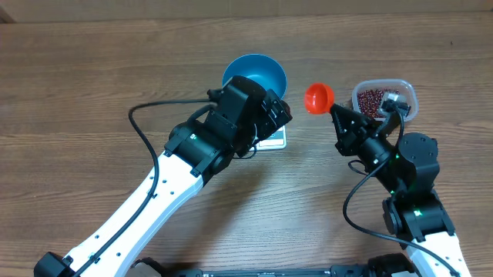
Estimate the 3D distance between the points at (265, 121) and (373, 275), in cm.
37.8
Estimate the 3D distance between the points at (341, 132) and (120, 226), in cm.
43.2
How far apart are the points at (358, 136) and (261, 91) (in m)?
0.200
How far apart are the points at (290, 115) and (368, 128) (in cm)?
15.0
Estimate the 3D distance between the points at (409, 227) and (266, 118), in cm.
28.3
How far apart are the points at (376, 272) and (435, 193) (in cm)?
22.5
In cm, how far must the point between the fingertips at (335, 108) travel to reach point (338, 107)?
1.2
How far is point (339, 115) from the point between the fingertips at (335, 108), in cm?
1.8
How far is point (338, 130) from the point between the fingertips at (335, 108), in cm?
5.0
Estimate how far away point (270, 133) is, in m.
0.624
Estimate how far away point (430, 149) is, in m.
0.519
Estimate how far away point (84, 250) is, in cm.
40.2
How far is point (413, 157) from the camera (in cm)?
51.4
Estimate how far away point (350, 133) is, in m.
0.645
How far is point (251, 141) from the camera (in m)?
0.604
